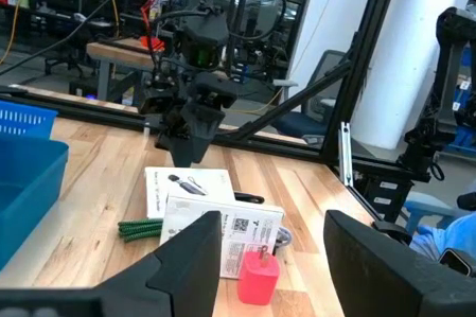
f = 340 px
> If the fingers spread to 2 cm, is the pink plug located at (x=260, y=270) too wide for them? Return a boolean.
True
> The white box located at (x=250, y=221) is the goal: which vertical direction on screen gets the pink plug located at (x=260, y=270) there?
Up.
